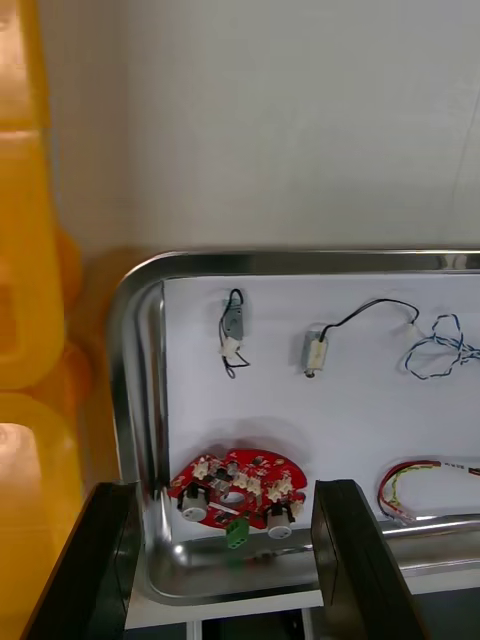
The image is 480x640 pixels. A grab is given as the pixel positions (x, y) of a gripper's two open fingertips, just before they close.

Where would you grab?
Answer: [[284, 353], [337, 358]]

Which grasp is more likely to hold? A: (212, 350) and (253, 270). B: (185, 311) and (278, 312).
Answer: B

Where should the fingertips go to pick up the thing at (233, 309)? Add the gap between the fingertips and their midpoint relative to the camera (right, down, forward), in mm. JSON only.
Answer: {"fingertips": [[203, 312], [260, 311]], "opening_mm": 32, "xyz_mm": [1, 1, 219]}

